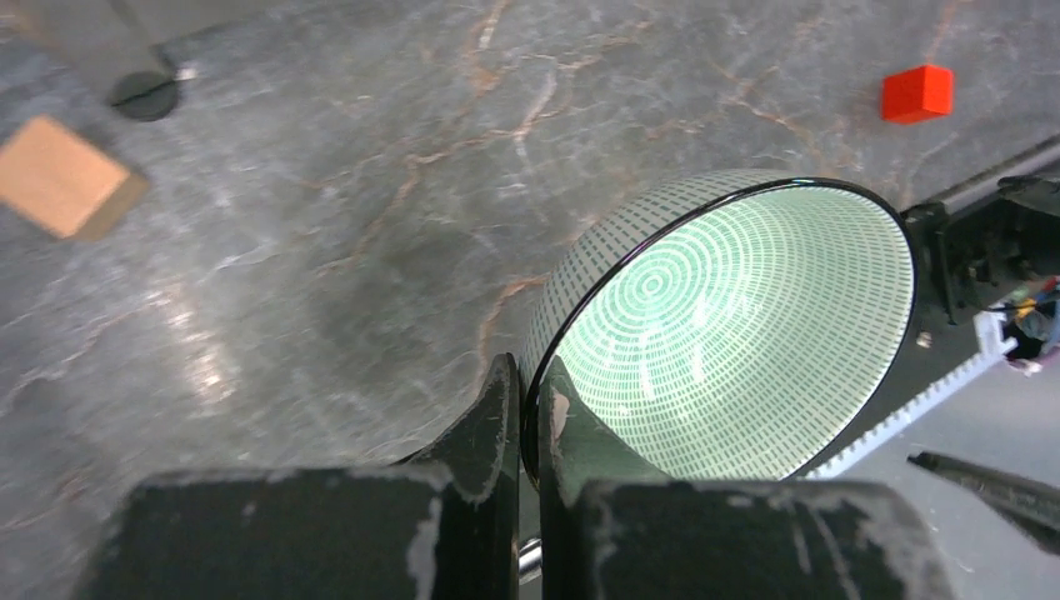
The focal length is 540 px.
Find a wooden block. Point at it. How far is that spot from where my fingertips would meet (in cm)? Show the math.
Where the fingertips would meet: at (530, 369), depth ≈ 14.9 cm
Wooden block: at (68, 186), depth ≈ 15.2 cm
Ahead = object depth − fingertip depth = 15.2 − 14.9 = 0.3 cm
Right of the fingertips ≈ -13.2 cm
Down from the fingertips ≈ -5.1 cm
Distance = √(ahead² + right² + down²) = √(0.3² + (-13.2)² + (-5.1)²) = 14.2 cm
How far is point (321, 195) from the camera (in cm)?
20.2
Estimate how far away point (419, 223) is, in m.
0.217
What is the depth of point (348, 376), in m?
0.210
